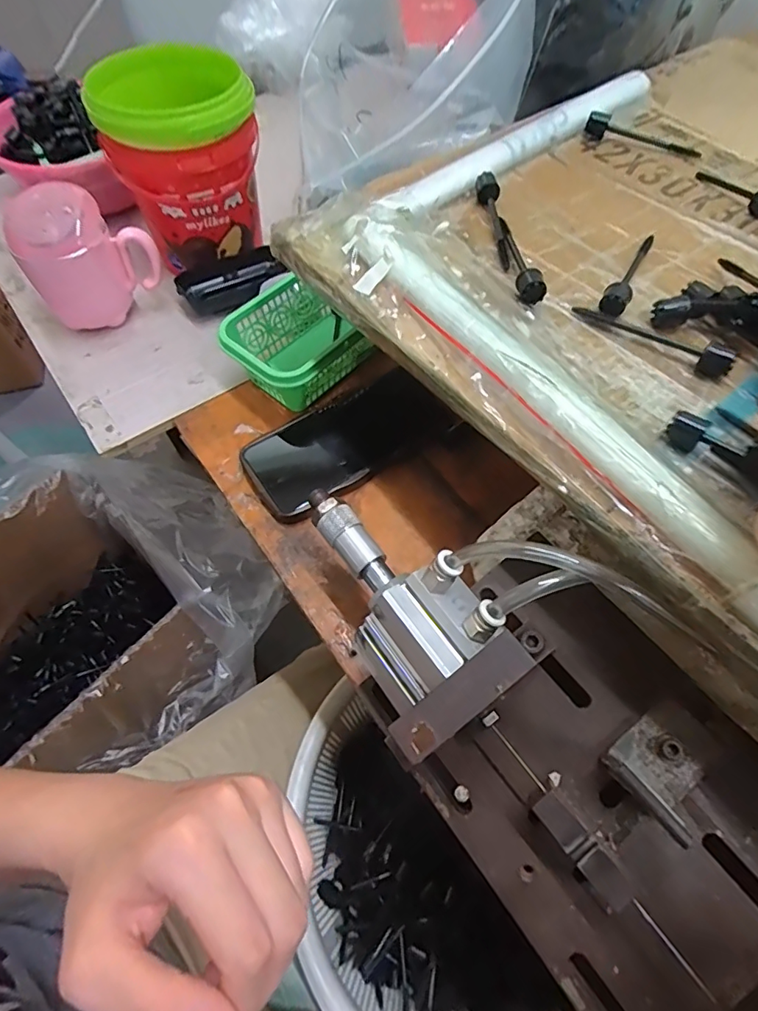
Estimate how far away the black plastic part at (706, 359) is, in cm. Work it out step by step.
Edge pixels: (572, 312), (736, 359)
True size: about 9.4 cm
Size in pixels = sqrt((736 - 572)^2 + (359 - 312)^2) = 171 px
Focal length: about 500 px
Depth = focal length * true size / size in pixels = 500 * 9.4 / 171 = 27.5 cm
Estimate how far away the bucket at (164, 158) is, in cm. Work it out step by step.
Edge pixels: (174, 43), (176, 277)
True size: about 22.2 cm
Size in pixels = sqrt((176 - 174)^2 + (277 - 43)^2) = 234 px
Depth = focal length * true size / size in pixels = 500 * 22.2 / 234 = 47.4 cm
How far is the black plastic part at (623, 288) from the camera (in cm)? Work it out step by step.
Edge pixels: (653, 236), (603, 314)
True size: about 5.6 cm
Size in pixels = sqrt((653 - 603)^2 + (314 - 236)^2) = 93 px
Depth = focal length * true size / size in pixels = 500 * 5.6 / 93 = 30.1 cm
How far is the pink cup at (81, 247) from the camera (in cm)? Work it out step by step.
Edge pixels: (7, 199), (126, 319)
True size: about 15.2 cm
Size in pixels = sqrt((126 - 7)^2 + (319 - 199)^2) = 169 px
Depth = focal length * true size / size in pixels = 500 * 15.2 / 169 = 45.0 cm
